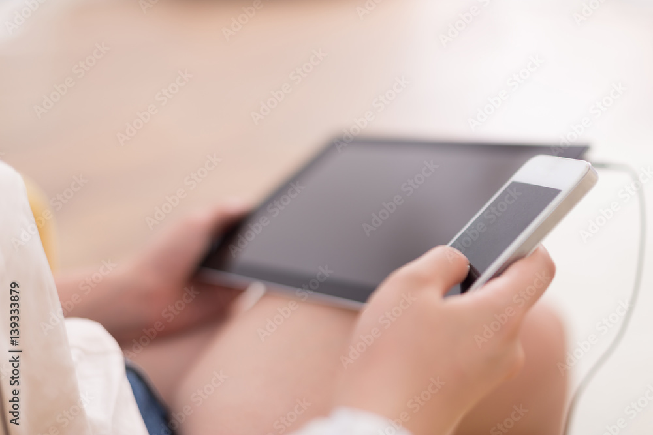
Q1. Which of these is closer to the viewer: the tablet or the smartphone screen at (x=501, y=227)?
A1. the smartphone screen

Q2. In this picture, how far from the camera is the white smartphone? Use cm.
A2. approximately 34.4 centimeters

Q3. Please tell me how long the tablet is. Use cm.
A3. approximately 24.6 centimeters

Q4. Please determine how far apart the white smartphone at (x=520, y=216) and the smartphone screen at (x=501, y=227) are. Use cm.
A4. approximately 1.0 centimeters

